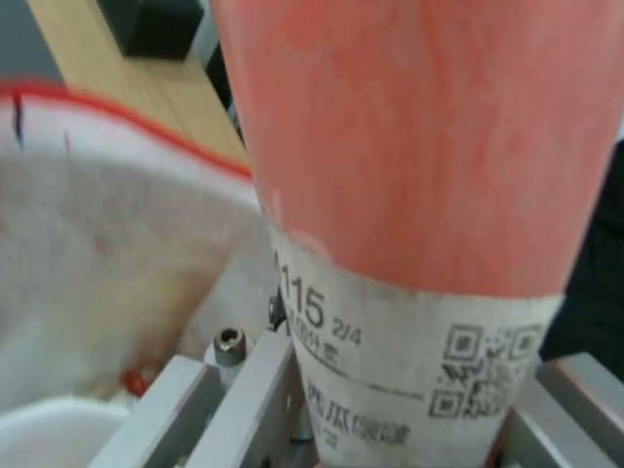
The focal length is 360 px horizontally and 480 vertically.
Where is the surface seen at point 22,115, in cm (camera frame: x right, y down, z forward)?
(-13.5, -4.1, 16.7)

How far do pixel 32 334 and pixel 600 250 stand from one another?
2.509ft

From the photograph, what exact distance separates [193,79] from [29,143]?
1.831ft

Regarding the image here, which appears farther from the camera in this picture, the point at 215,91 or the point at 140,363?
the point at 215,91

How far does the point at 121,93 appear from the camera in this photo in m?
0.565

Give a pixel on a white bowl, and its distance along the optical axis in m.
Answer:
(25, 444), 0.271 m

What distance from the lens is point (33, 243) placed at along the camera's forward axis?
8.41 inches

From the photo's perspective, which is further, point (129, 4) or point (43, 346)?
point (129, 4)

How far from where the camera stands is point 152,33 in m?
0.592

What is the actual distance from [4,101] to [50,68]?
1.398 feet

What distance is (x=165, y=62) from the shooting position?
0.658 meters

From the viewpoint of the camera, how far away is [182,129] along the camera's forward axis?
61.7 cm

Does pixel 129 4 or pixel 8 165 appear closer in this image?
pixel 8 165

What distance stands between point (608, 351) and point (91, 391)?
29.20 inches

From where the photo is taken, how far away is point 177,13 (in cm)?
60.4

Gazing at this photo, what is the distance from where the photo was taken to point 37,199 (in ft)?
0.642

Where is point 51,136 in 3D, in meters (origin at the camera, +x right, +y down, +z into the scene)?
(-0.126, -0.035, 0.173)

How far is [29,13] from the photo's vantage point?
513mm
